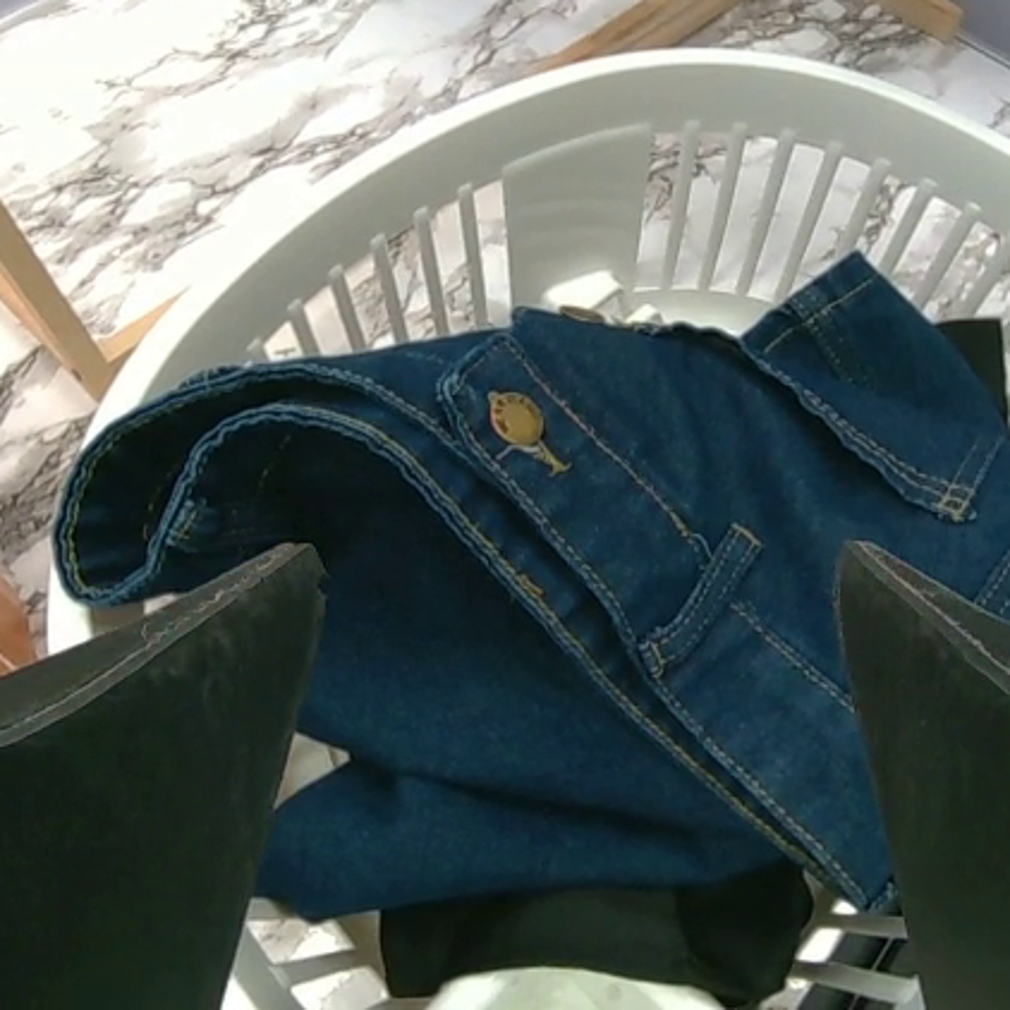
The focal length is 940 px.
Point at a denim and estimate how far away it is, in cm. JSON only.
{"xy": [580, 680], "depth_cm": 28.2}
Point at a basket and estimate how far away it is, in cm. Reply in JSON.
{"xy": [642, 185], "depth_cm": 43.3}
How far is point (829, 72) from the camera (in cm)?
39.6
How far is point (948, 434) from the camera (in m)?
0.33
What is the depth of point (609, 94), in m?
0.39
